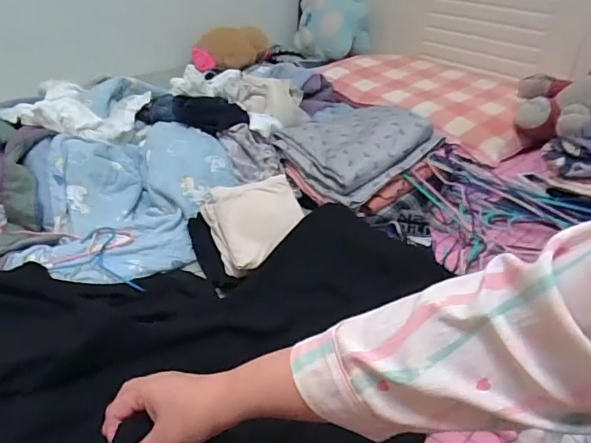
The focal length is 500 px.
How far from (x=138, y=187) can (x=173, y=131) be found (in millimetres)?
133

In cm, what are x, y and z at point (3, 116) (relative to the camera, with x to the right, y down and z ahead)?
(-64.4, -23.2, 104.2)

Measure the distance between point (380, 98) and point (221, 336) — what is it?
39.81 inches

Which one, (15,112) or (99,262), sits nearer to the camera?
(99,262)

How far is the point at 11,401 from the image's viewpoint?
551 millimetres

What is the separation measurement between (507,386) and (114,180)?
31.47 inches

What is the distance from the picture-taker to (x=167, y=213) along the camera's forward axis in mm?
882

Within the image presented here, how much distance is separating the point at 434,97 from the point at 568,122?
1.296ft

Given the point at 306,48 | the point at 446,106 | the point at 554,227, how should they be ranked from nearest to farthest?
the point at 554,227 < the point at 446,106 < the point at 306,48

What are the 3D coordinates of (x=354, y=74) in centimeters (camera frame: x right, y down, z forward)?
(17.8, -45.3, 154.7)

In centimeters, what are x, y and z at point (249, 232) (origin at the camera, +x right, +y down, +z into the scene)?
(-7.5, 1.9, 80.1)

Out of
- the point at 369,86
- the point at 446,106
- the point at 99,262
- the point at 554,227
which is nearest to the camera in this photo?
the point at 99,262

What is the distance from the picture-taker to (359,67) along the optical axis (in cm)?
160.0

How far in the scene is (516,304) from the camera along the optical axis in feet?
1.14

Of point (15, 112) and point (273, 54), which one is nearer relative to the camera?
point (15, 112)

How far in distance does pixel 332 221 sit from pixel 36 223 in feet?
1.70

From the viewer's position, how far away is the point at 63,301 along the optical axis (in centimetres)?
67.8

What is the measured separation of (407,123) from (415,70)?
646mm

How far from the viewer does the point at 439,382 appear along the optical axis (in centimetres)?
35.5

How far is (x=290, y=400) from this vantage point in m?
0.42

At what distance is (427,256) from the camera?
2.752 ft

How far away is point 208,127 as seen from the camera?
994mm

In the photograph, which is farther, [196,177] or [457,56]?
[457,56]
